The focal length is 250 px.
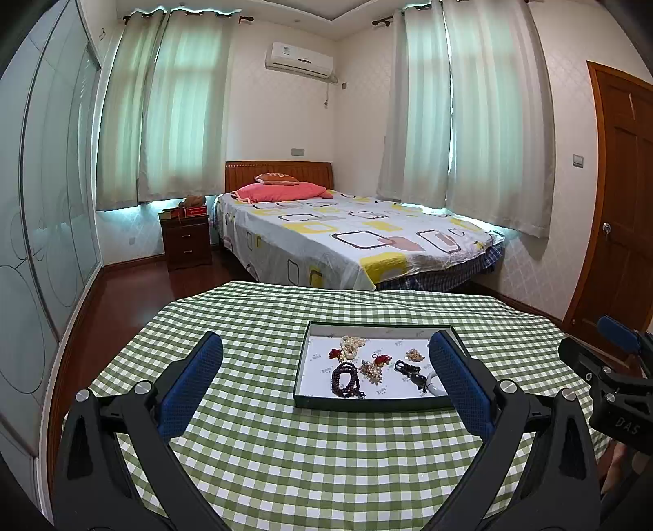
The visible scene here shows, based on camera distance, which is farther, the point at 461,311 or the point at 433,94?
the point at 433,94

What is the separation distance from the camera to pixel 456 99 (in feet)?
4.967

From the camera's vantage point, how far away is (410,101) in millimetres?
1819

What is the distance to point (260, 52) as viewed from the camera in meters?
2.019

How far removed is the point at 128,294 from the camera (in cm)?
153.3

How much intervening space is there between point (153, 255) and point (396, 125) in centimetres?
269.8

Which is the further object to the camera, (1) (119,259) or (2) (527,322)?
(1) (119,259)

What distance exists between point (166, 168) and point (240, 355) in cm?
222.8

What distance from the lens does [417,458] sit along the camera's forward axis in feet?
0.850

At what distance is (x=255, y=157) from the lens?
2.511 m

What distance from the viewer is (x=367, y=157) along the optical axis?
2.579m

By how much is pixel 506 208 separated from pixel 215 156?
2.559 m

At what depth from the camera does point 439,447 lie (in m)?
0.271

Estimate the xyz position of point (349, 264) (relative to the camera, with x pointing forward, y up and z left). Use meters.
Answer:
(0.825, -0.004, -0.073)

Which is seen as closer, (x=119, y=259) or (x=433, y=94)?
(x=433, y=94)

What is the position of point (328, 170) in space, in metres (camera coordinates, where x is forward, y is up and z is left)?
(3.052, 1.183, -0.018)

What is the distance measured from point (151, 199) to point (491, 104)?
2.961m
